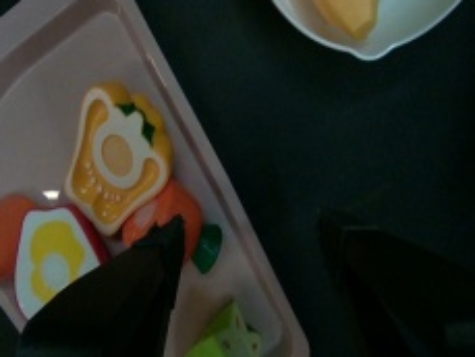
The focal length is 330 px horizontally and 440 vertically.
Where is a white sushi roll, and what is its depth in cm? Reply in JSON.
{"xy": [52, 260], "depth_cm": 17.1}
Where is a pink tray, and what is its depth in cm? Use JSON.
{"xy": [189, 142], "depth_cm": 17.7}
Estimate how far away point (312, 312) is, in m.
0.200
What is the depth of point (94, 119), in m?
0.153
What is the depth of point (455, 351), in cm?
7.1
